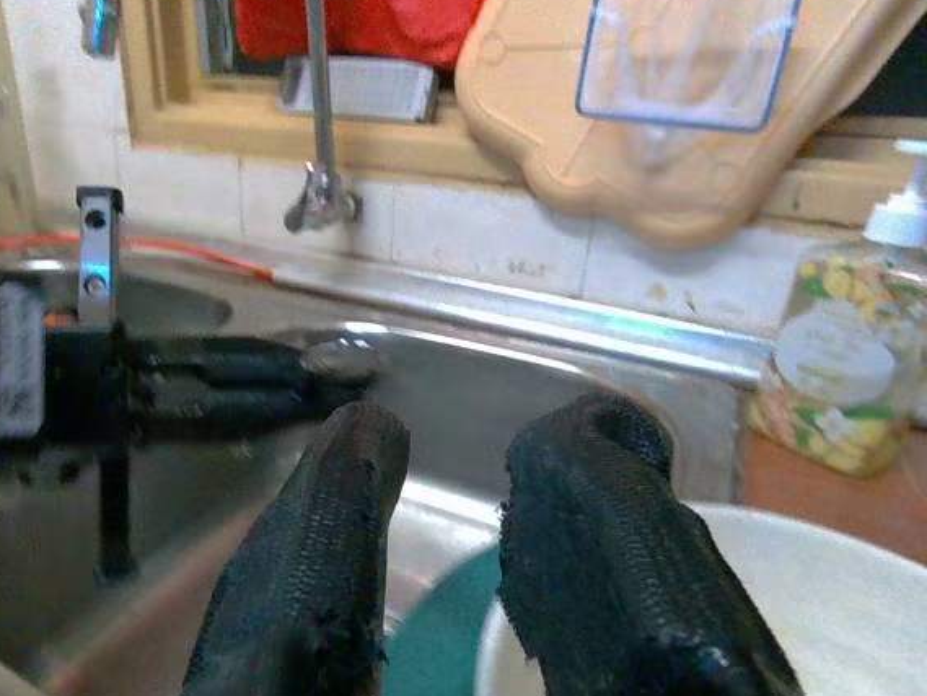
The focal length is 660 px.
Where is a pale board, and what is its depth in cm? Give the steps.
Location: (699, 98)
Edge pixels: (586, 37), (786, 55)
Size in pixels = sqrt((786 - 586)**2 + (55 - 37)**2) = 201 px
Actual size ~ 12.3 cm
Depth = focal length * actual size / size in pixels = 660 * 12.3 / 201 = 40.4 cm
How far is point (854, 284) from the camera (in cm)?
35.2
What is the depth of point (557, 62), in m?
0.495
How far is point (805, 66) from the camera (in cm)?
42.6
